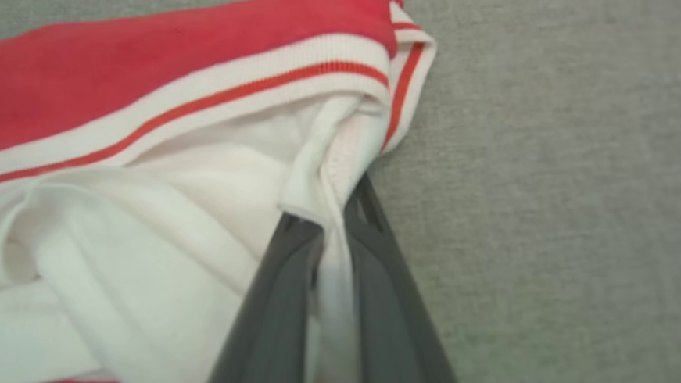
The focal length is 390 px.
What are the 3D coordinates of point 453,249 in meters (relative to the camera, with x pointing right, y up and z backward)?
(0.030, -0.016, -0.106)

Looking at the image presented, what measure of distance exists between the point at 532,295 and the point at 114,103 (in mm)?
135

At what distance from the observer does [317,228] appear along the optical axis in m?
0.08

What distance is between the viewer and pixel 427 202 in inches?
4.31

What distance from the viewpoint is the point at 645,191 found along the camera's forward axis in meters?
0.11

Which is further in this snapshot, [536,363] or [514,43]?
[514,43]

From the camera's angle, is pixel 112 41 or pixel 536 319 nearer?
pixel 536 319

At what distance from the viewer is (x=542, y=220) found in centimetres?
10.6

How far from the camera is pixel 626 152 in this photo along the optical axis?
0.359 ft

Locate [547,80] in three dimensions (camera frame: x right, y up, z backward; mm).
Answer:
(65, 35, -117)

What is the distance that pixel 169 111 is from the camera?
0.370 ft

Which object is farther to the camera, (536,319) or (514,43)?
(514,43)

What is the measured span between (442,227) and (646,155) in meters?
0.06

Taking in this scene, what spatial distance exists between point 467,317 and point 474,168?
0.04m

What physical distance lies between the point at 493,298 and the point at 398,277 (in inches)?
1.82

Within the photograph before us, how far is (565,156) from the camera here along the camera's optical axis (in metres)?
0.11

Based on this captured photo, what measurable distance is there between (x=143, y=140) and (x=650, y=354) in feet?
0.49

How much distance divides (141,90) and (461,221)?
0.346ft

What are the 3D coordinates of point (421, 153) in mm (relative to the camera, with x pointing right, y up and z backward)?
(24, 11, -113)

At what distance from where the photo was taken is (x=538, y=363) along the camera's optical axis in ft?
0.32

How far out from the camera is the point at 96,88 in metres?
0.12
